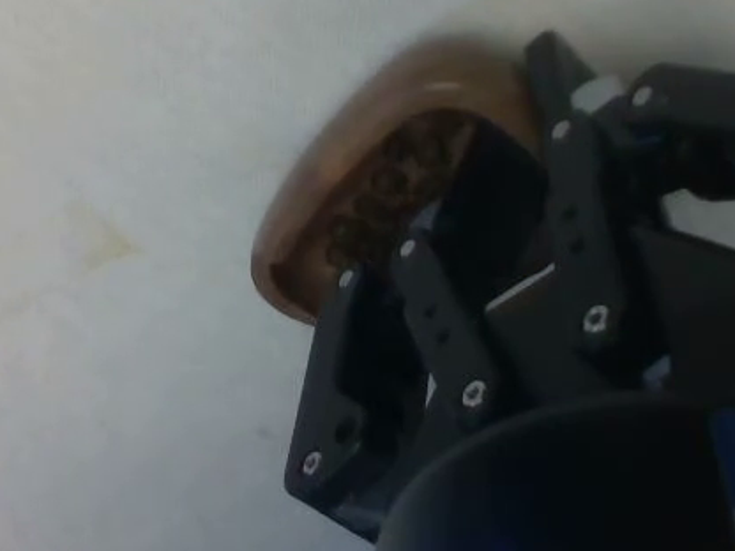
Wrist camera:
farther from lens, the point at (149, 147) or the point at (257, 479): the point at (257, 479)
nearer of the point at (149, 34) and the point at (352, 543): the point at (149, 34)
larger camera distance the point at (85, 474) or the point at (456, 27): the point at (85, 474)
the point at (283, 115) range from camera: 10.6 in
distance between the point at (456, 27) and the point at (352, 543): 7.4 in
